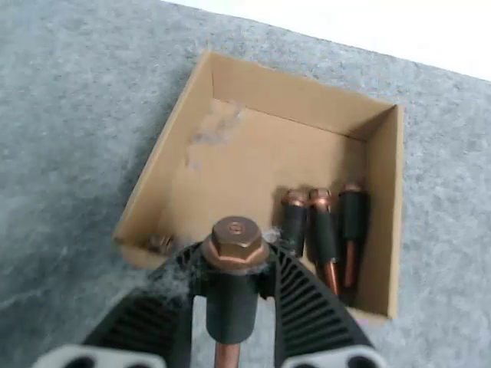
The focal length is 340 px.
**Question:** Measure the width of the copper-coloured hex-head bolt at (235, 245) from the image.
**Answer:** 1.9 cm

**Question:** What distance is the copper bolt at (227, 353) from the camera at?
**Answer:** 12.2 cm

